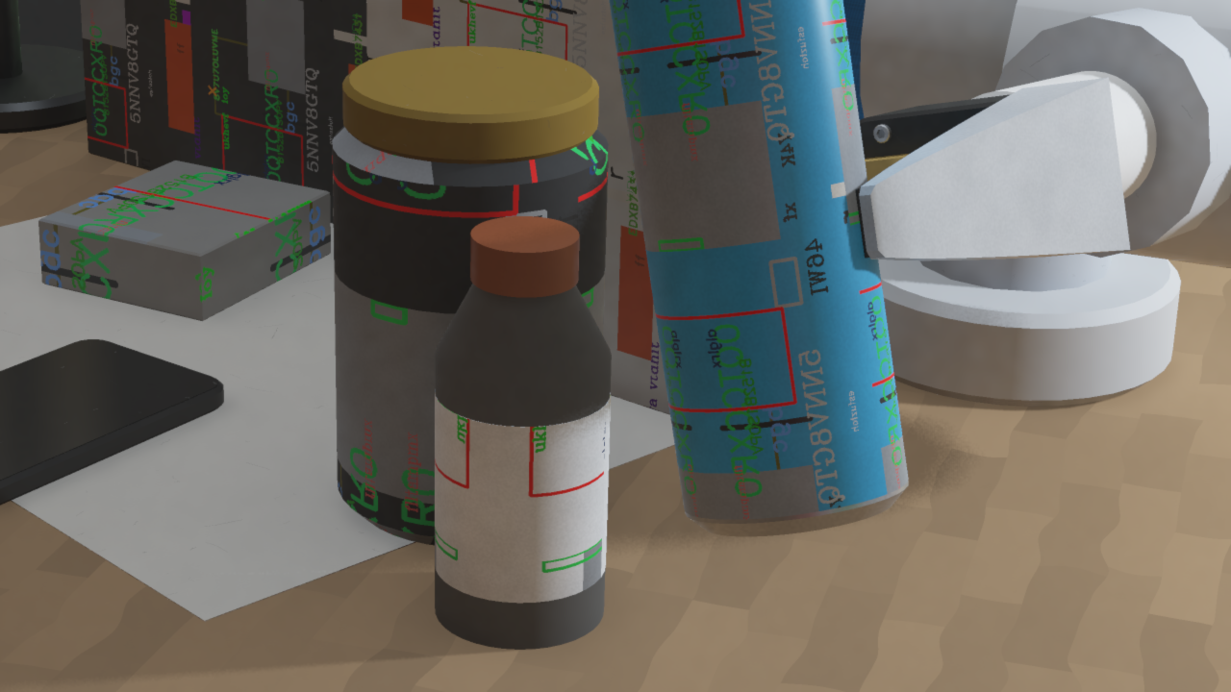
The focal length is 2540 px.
Input: What's the depth to the spot at (454, 552)? Round it.
Output: ~28 in.
Input: The bottle located at (521, 444) to the box located at (185, 239), how far? Round it.
Output: ~12 in.
Input: depth from camera for the spot at (1057, 502)
Round it.
Output: ~32 in.
Input: Tell me how far into the scene the bottle located at (521, 444) sits, measured from the camera. Round it.
Output: ~27 in.
Input: Guess how far the box located at (185, 239) is from the lens. Round it.
Output: ~37 in.
